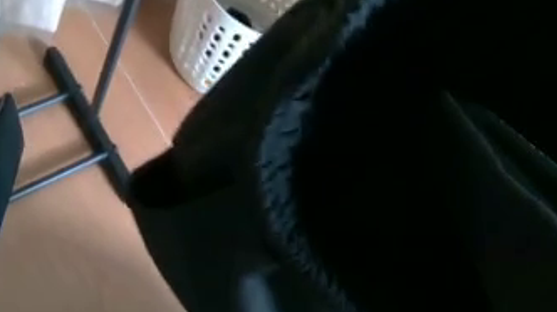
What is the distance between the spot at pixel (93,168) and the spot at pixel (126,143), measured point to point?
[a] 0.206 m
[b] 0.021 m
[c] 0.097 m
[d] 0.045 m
c
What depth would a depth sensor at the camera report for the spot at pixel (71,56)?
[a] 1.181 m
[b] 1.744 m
a
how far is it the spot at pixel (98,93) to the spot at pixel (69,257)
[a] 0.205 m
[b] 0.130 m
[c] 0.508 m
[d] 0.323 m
d
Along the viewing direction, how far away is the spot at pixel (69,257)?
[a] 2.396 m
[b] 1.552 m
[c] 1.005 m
c
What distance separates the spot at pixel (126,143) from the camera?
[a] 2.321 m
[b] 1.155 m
b
